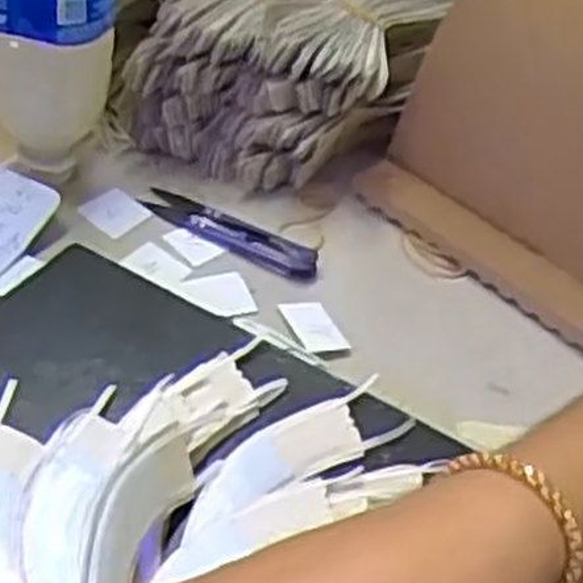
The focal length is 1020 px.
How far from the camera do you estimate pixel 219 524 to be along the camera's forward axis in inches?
14.48

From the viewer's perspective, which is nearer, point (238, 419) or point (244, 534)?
point (244, 534)

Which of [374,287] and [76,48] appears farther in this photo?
[374,287]

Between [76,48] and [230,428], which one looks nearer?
[230,428]

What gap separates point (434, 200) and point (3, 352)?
0.252 metres

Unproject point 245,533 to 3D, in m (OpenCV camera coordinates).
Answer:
(-0.016, 0.086, 0.365)

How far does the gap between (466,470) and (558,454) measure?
26mm

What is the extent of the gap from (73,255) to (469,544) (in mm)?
281

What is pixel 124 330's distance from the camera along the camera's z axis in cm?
44.0

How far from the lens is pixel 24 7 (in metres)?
0.451

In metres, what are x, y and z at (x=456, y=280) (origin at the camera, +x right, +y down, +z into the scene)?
(0.083, -0.005, 0.535)

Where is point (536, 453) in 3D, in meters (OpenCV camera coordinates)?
(0.065, 0.043, 0.281)

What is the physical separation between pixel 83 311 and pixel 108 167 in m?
0.140

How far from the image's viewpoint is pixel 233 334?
0.456 m

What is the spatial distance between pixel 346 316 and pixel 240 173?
10.6cm

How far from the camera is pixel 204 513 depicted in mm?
372

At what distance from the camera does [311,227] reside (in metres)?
0.549

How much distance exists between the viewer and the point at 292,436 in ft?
1.341

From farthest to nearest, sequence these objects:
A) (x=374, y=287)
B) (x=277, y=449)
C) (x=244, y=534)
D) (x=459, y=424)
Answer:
(x=374, y=287) → (x=459, y=424) → (x=277, y=449) → (x=244, y=534)

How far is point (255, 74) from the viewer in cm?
53.3

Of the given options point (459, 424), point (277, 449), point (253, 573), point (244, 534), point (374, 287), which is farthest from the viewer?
point (374, 287)

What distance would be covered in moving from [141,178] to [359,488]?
24.3 cm

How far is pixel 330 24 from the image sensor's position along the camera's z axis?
54.5 centimetres
